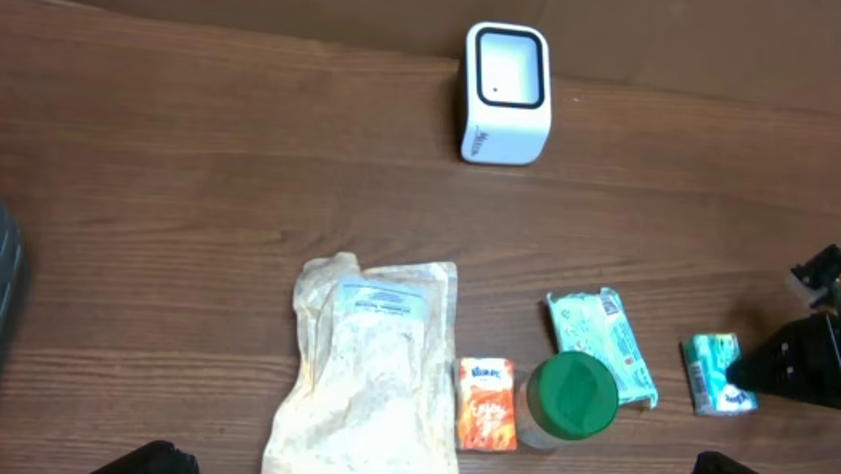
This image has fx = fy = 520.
The width across the packet at x=487, y=429 works out to 4.6 cm.
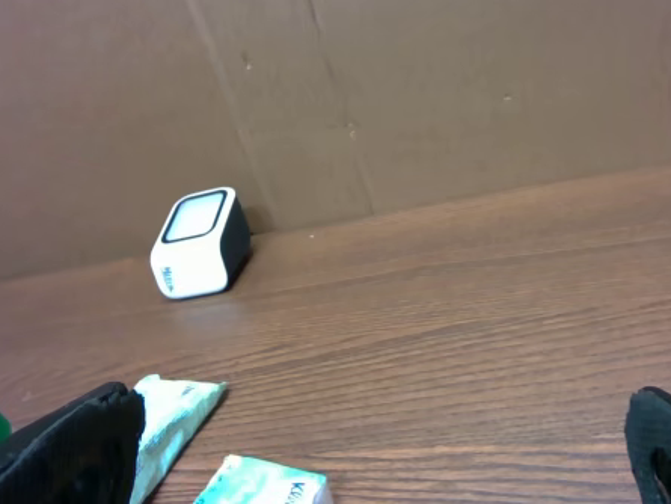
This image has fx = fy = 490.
The width across the white barcode scanner works out to 11.8 cm.
